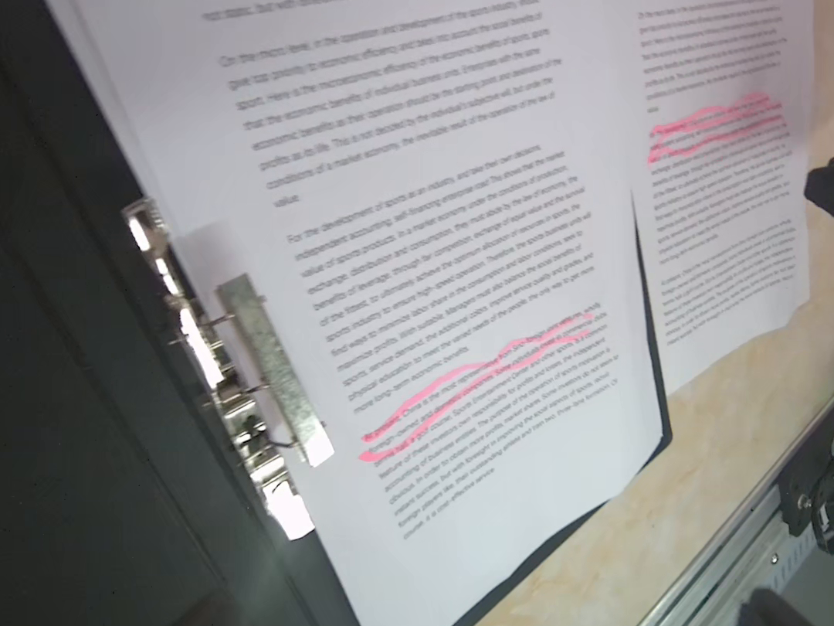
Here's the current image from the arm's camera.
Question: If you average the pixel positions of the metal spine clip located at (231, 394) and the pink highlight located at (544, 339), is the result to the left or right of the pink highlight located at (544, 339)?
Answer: left

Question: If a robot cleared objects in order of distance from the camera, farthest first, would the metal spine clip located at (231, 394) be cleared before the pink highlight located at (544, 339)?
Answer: no

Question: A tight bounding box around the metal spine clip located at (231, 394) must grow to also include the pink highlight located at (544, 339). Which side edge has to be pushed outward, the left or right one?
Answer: right

